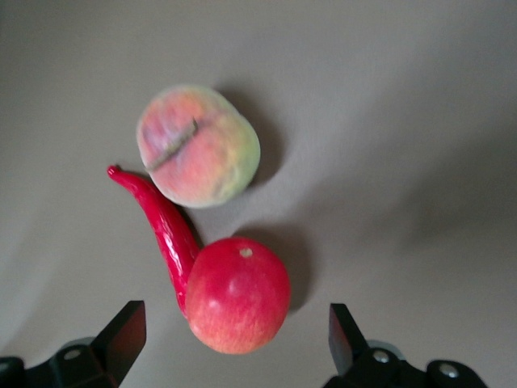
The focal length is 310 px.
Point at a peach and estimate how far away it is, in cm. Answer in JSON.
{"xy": [199, 149], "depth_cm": 18.5}
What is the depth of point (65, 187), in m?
0.311
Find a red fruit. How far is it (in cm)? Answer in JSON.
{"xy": [237, 299], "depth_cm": 19.4}
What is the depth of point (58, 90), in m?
0.293
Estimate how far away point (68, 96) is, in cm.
29.1
